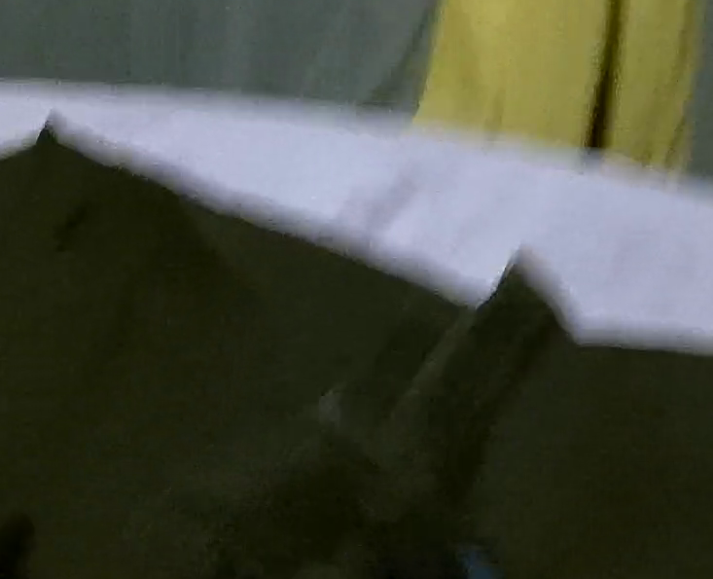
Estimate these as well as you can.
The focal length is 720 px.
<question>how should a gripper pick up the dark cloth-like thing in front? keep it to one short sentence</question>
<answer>pinch it gently at one of the raised pointy bits and lift slowly so it doesn't drag or bunch up.</answer>
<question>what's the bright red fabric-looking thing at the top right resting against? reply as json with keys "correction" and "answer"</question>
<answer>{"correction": "it's yellow, not red", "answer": "it looks to be up against the far edge of the white surface"}</answer>
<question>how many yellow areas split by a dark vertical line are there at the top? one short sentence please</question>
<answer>there's one yellow area, with a dark line running down it.</answer>
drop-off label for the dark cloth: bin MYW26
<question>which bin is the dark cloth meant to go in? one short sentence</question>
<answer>the dark cloth goes in bin MYW26.</answer>
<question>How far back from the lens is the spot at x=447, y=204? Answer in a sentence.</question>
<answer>I'd estimate 32.4 cm.</answer>
